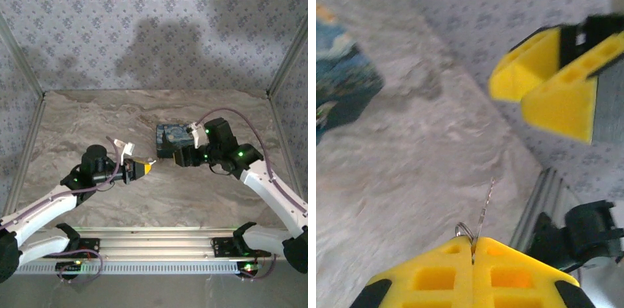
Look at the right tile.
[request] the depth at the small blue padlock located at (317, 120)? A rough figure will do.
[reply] The depth is 262 mm.
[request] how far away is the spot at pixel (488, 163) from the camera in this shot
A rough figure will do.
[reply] 527 mm, roughly.
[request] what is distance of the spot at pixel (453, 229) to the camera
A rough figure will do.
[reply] Roughly 372 mm.
